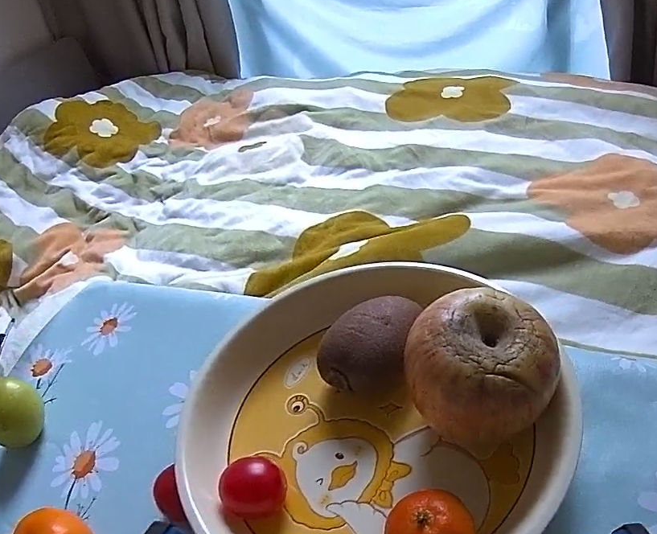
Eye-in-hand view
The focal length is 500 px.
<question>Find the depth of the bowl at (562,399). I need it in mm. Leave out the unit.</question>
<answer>200</answer>
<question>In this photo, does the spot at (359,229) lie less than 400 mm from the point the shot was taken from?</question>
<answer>no</answer>
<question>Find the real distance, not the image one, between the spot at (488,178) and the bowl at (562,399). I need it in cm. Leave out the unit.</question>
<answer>60.4</answer>
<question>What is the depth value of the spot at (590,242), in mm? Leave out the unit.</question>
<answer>571</answer>
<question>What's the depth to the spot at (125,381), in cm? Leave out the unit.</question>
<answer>33.2</answer>
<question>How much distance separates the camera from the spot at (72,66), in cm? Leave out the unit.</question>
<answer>142.7</answer>
